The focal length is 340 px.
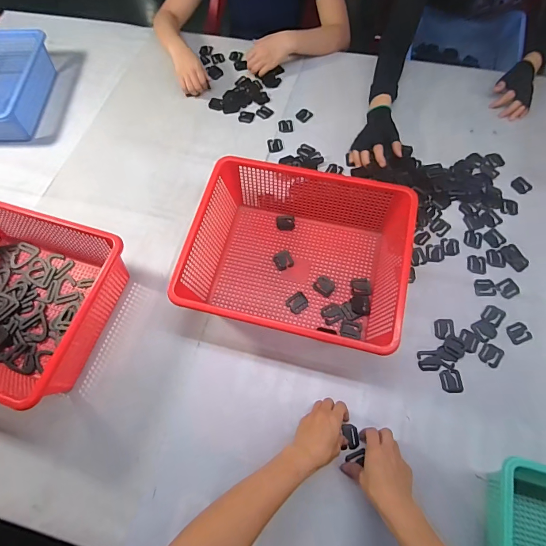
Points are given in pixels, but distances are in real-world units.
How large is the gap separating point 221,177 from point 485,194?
572mm

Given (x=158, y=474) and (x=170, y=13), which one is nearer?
(x=158, y=474)

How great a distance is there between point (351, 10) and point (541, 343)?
252.0cm

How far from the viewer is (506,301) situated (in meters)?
0.659

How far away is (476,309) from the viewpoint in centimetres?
65.8

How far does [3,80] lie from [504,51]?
1.432 m

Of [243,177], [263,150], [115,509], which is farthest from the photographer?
[263,150]

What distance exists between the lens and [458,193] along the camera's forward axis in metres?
0.758

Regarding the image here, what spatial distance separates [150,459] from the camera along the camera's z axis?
0.583 meters

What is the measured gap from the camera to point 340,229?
2.397 ft

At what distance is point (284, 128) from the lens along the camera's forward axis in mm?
848

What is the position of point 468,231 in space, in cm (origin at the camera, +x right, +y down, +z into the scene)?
(41.0, -8.7, 72.0)

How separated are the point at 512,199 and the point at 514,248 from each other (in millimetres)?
117

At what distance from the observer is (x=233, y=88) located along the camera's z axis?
901 mm

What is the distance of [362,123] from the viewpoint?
2.681 feet

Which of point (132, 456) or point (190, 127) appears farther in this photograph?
point (190, 127)

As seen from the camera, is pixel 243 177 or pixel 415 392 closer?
pixel 415 392

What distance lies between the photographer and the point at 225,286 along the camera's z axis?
27.47 inches

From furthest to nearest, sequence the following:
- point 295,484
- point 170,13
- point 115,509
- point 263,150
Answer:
point 170,13 > point 263,150 > point 115,509 > point 295,484

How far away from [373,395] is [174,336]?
0.384 m

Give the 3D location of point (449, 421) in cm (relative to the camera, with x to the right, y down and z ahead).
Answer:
(30.1, 25.4, 58.5)

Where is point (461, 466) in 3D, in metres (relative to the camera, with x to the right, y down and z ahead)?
(0.308, 0.316, 0.559)

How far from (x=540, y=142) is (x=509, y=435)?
0.650 metres
